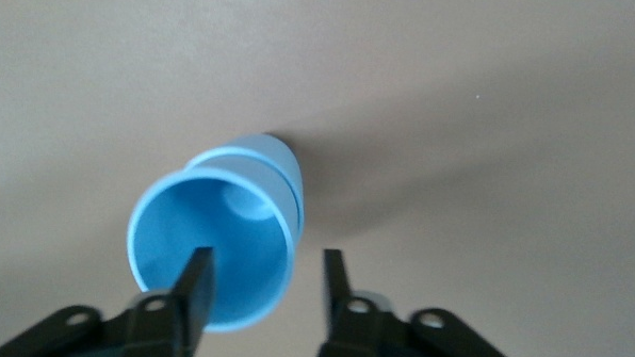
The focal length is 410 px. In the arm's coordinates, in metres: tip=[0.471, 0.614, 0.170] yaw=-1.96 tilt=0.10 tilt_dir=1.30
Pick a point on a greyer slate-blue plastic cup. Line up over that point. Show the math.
Greyer slate-blue plastic cup: pixel (275, 159)
Going straight down, the gripper lands at: (289, 214)
Offset right in the image ≈ -0.011 m
Offset up in the image ≈ 0.025 m
Image right, in the arm's axes = (cos(yaw), sin(yaw)) = (cos(-1.96), sin(-1.96)) = (-0.379, -0.925)
Image up, in the arm's axes = (-sin(yaw), cos(yaw)) = (0.925, -0.379)
Move = offset right · image right + offset up · image up = -0.011 · (-0.379, -0.925) + 0.025 · (0.925, -0.379) = (0.027, 0.001) m
Target = tip + move = (0.471, 0.614) + (0.027, 0.001) = (0.498, 0.615) m
Length of the move = √(0.027² + 0.001²) = 0.027 m
Lined up before the move (within 0.02 m)? 0.027 ≥ 0.02, so no
